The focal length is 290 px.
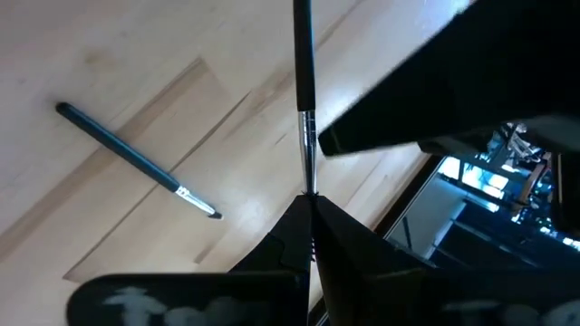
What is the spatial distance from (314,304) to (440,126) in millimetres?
436

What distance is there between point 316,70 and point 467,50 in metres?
0.17

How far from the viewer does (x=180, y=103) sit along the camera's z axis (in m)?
0.18

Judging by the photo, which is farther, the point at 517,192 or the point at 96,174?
the point at 517,192

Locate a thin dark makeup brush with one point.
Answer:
(302, 100)

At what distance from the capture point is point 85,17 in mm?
134

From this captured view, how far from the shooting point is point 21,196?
0.15 meters

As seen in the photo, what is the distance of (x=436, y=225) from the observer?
13.769 ft

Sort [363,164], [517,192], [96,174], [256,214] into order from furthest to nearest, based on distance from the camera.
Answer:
1. [517,192]
2. [363,164]
3. [256,214]
4. [96,174]

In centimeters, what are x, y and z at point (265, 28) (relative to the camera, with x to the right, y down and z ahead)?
(-1.6, -8.9, 19.8)

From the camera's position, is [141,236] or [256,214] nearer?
[141,236]

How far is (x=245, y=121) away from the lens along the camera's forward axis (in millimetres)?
220

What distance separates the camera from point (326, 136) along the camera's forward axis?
0.308ft

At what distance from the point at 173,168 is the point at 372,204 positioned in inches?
12.54

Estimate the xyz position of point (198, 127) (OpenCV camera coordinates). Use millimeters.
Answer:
(-59, -22, 196)

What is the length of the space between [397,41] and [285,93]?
155 millimetres

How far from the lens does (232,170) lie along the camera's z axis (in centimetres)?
23.1

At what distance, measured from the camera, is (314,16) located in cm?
22.1
